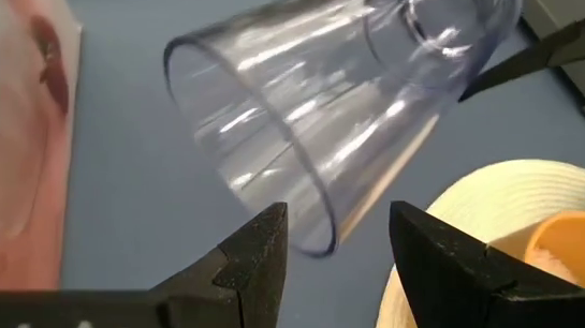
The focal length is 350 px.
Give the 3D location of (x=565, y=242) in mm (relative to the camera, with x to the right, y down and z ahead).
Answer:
(126, 36, 155)

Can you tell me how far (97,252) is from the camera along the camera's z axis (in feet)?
0.63

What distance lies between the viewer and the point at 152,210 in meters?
0.21

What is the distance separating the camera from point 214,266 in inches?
2.55

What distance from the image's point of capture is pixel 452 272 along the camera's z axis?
0.07 m

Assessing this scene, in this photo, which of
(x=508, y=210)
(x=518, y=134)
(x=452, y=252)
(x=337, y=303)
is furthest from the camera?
(x=518, y=134)

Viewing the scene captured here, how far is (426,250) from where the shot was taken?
77 millimetres

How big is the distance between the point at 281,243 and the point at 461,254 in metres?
0.04

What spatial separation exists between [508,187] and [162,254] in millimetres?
255

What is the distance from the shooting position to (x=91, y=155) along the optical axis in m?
0.21

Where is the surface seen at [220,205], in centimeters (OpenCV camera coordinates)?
(-4.4, 2.5, 21.7)

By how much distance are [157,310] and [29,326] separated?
13 mm

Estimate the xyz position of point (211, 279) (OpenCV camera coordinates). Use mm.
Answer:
(-14, 20, 60)

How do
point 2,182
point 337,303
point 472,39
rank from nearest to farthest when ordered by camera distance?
point 2,182, point 472,39, point 337,303

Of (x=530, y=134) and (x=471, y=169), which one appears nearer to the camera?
(x=471, y=169)

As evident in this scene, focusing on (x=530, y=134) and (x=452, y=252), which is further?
(x=530, y=134)

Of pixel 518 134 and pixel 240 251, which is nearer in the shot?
pixel 240 251

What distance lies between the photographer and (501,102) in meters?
0.31

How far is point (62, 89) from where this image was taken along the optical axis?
0.19 metres

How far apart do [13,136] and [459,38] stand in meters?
0.19

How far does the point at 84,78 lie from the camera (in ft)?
0.76

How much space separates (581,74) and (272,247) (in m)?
0.39

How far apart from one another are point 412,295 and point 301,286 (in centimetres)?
13.0
